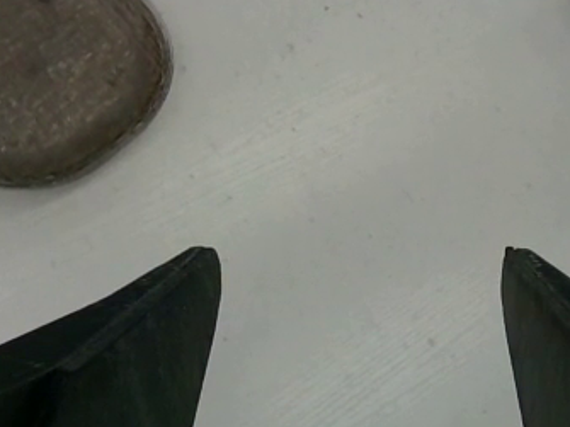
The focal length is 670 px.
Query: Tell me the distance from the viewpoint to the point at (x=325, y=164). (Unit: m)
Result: Approximately 0.457m.
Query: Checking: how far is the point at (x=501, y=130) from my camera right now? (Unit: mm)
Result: Approximately 491mm.
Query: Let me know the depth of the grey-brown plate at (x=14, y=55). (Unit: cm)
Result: Approximately 40.5cm.
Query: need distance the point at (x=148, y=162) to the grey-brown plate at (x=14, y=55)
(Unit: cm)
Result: Approximately 9.6cm.
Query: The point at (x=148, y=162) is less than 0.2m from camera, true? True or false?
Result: False.
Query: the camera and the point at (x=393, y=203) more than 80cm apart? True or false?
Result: False.
